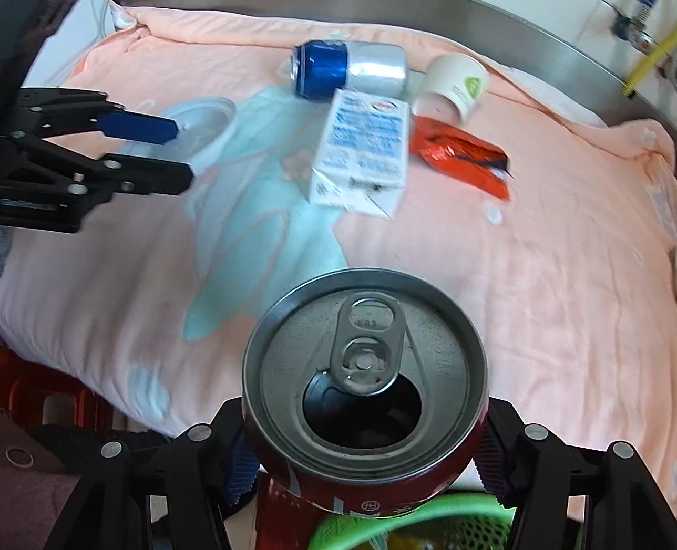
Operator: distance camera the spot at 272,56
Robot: Approximately 0.344 m.
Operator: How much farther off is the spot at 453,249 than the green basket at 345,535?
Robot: Approximately 0.066 m.
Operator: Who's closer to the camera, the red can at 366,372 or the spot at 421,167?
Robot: The red can at 366,372.
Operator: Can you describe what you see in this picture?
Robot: A black gripper holds an opened dark red drink can in front of a pink padded cloth with light blue patterns, where a blue and silver can, a carton, a paper cup and a red wrapper lie, while another gripper reaches in at the left.
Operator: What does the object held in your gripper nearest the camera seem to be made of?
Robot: It seems to be made of metal.
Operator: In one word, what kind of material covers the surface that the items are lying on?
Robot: Fabric
